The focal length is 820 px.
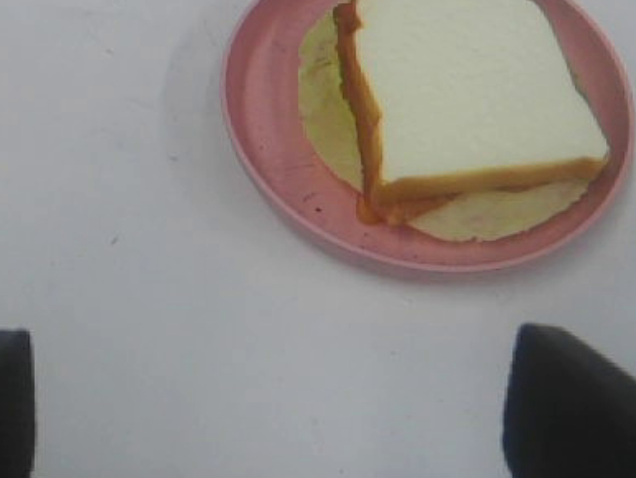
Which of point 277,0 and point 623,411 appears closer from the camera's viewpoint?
point 623,411

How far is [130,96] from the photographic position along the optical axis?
1.456ft

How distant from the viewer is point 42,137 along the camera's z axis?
0.429 meters

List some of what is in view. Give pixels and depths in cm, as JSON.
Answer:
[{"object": "sandwich", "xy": [460, 83], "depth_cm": 39.5}]

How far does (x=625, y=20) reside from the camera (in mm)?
488

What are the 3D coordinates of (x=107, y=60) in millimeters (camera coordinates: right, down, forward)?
(-119, -101, 454)

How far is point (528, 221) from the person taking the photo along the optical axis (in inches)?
15.80

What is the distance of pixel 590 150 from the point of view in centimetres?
38.4

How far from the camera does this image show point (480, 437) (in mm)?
372

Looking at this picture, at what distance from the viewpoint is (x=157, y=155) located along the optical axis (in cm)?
42.8

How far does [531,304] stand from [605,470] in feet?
1.027

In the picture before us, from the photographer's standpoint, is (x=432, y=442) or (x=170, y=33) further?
(x=170, y=33)

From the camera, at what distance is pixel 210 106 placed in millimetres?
444

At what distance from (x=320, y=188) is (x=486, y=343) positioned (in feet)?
0.360

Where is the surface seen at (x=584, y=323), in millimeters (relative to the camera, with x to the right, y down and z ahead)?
(124, 39, 400)

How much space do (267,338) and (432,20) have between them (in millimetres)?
178

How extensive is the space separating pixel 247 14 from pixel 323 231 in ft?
0.437
